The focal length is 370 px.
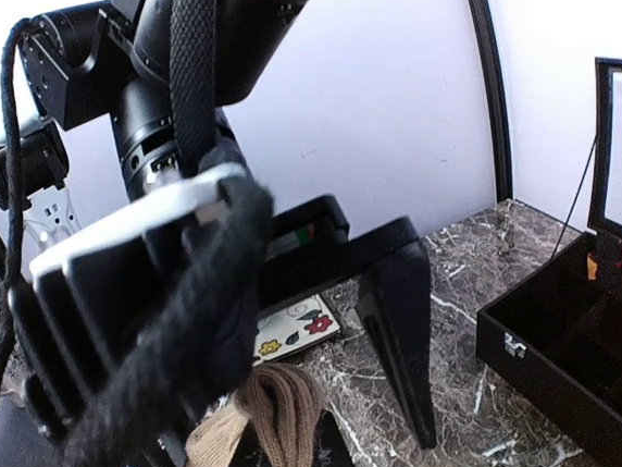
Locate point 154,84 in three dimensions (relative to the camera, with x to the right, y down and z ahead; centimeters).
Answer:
(-5.9, -5.7, 12.6)

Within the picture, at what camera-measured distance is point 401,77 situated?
628 mm

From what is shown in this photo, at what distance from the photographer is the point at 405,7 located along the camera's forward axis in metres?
0.58

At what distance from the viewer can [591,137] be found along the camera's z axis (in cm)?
49.8

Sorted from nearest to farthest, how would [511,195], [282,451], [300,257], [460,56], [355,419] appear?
[282,451] → [300,257] → [355,419] → [460,56] → [511,195]

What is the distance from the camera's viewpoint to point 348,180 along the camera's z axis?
0.67 meters

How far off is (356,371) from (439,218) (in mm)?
426

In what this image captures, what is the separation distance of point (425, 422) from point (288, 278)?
0.246ft

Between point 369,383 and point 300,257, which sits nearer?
point 300,257

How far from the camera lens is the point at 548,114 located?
1.893 feet

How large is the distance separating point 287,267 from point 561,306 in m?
0.45

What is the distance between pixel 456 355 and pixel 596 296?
205 mm

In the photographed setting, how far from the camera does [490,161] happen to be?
2.472 ft

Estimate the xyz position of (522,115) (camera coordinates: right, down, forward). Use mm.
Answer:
(429, -236, 647)

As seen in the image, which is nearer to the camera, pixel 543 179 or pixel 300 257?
pixel 300 257

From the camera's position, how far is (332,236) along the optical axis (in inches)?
4.71

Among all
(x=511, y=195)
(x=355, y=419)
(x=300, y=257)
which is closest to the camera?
(x=300, y=257)

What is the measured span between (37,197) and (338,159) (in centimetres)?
48.2

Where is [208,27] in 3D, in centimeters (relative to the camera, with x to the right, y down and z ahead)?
(-3.0, -6.2, 9.8)

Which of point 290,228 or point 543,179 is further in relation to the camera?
point 543,179

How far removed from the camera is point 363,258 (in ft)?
0.38

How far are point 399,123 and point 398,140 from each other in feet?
0.11

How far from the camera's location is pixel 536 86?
0.58 metres
